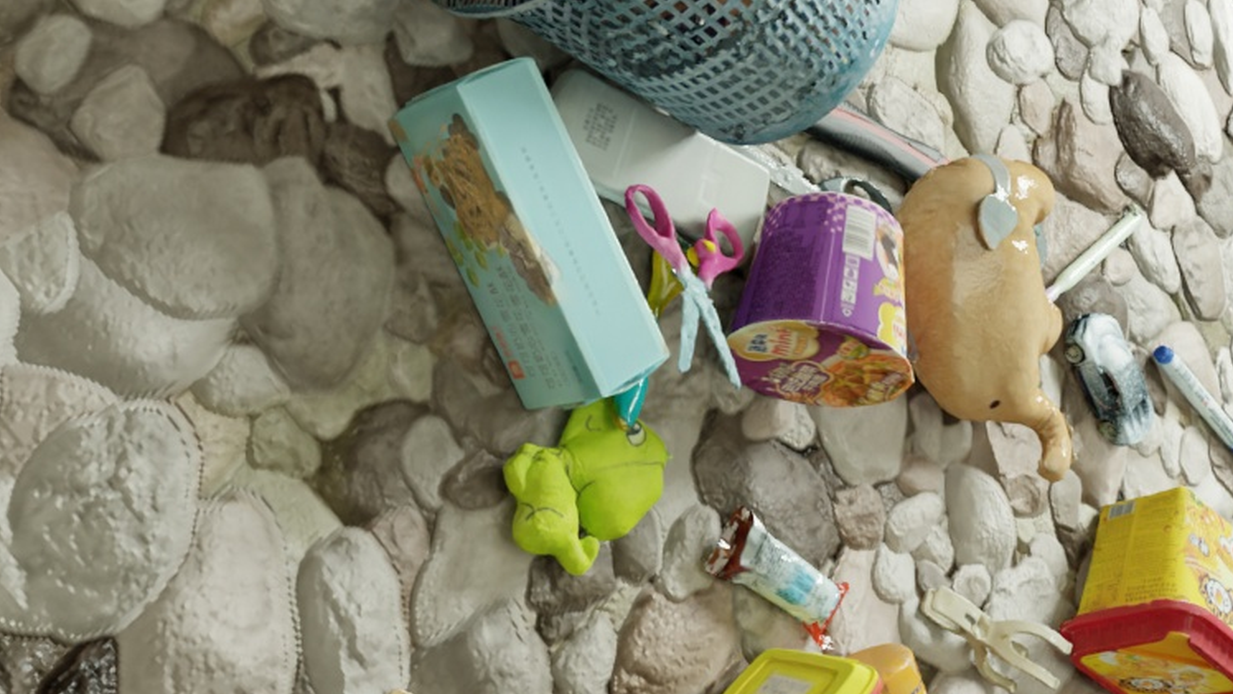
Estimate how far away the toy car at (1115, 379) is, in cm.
111.7
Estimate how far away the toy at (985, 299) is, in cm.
99.4
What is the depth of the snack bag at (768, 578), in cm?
88.4
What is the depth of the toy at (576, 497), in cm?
80.1
